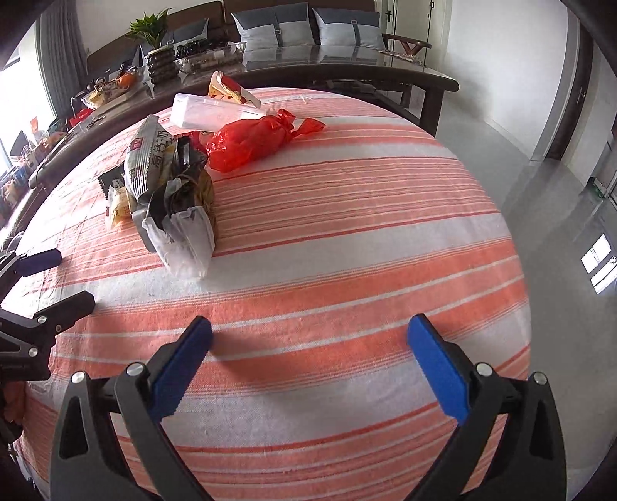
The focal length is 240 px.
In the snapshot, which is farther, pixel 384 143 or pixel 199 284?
pixel 384 143

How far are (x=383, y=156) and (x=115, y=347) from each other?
0.861ft

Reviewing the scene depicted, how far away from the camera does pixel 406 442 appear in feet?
0.25

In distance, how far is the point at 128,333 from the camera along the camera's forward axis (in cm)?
10.7

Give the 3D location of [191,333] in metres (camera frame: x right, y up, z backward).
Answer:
(-0.052, -0.035, -0.093)

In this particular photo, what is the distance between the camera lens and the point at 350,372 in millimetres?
100

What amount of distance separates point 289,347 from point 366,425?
5.4cm

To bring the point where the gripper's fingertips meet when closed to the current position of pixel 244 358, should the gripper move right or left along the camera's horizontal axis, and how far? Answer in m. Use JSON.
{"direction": "left", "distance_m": 0.032}

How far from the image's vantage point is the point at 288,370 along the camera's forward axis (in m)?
0.10

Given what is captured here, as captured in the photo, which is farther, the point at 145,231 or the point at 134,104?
the point at 134,104

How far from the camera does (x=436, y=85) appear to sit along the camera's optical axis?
18.06 inches

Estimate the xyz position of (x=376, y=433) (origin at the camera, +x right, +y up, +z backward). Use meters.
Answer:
(0.031, -0.080, -0.081)

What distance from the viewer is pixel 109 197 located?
15.5 cm

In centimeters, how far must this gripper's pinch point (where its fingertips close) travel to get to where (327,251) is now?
4.2

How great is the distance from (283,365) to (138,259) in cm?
12.6

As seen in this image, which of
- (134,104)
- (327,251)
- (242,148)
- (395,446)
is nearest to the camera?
(395,446)

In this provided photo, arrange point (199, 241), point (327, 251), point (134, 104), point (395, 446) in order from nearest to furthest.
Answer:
point (395, 446) < point (199, 241) < point (327, 251) < point (134, 104)

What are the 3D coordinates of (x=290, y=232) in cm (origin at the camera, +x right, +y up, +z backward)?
(-1.1, 1.5, -15.0)

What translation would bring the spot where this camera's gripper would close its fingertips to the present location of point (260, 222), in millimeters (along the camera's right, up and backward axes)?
(-32, 58, -26)

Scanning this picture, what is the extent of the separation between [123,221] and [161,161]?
0.276ft

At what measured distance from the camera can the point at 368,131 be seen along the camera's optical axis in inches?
9.39

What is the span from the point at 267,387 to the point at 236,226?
10.3cm

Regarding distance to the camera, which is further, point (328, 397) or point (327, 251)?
point (327, 251)

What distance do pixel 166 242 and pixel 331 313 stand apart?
0.09 meters

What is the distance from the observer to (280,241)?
0.15 m

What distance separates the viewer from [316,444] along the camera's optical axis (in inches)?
3.14

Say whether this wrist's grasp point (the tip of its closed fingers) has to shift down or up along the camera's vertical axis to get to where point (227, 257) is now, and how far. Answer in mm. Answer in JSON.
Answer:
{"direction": "up", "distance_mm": 35}
